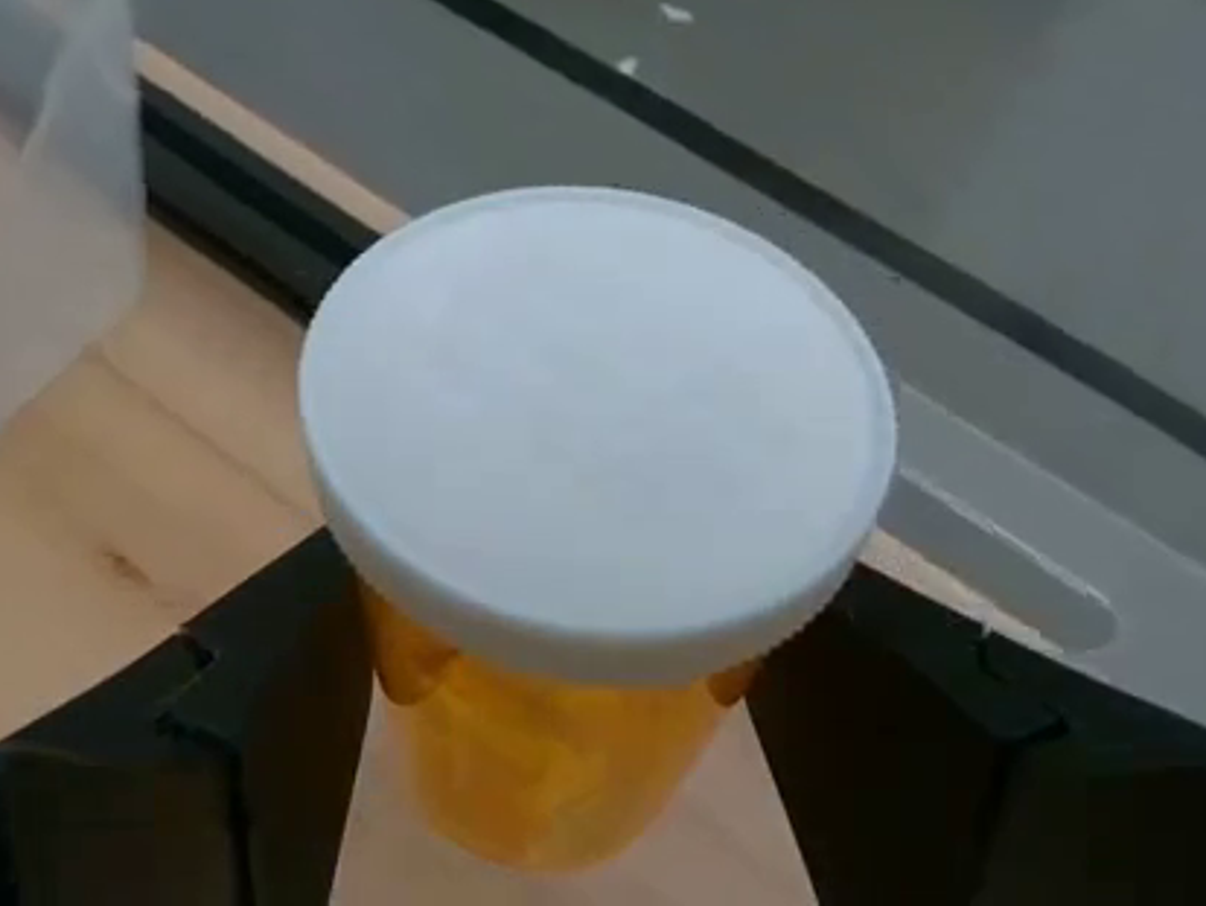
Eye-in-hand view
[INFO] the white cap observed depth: 2.7 inches
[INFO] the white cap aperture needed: 1.7 inches
